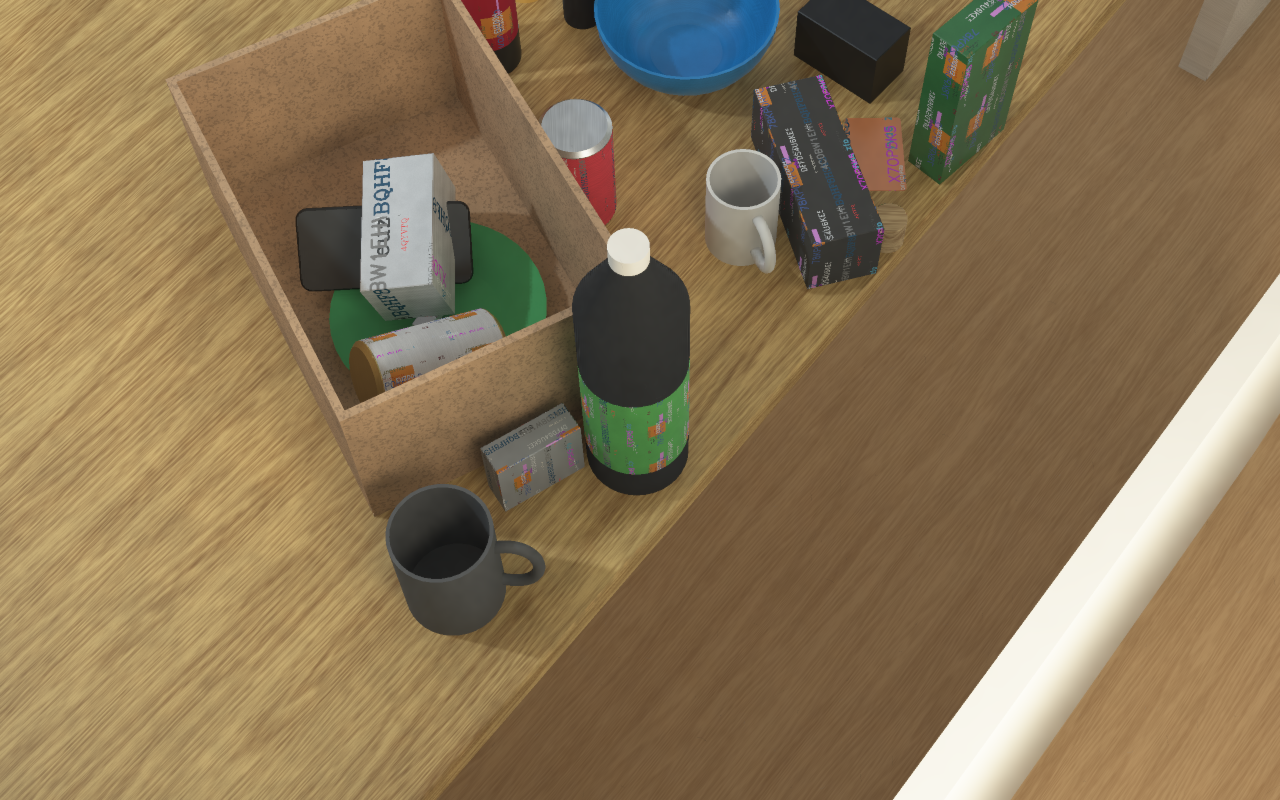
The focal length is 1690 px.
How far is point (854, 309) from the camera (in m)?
1.543
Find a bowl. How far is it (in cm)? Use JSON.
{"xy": [686, 40], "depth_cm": 167.5}
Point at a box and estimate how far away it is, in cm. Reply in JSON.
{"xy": [407, 238], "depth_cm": 145.4}
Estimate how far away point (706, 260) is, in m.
1.553
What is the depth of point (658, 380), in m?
1.275
